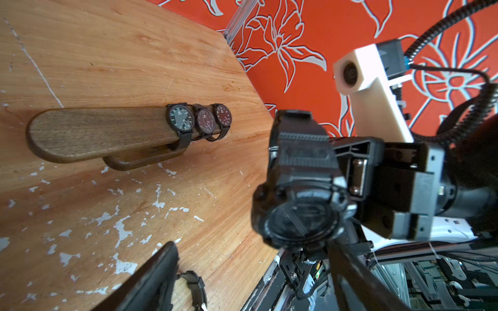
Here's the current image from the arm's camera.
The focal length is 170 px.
Question: Along the gripper's pointing direction, how far is the fingertip plane from the stand at pixel (94, 131)?
1) 1.7 centimetres
2) 11.0 centimetres
3) 3.2 centimetres
4) 5.9 centimetres
Answer: 2

Question: Align with the stand at pixel (94, 131): left or right?
1) right
2) left
Answer: 2

Question: in gripper frame, up/down to the stand at pixel (94, 131)?
1) down: 2.2 centimetres
2) up: 2.2 centimetres
Answer: 2

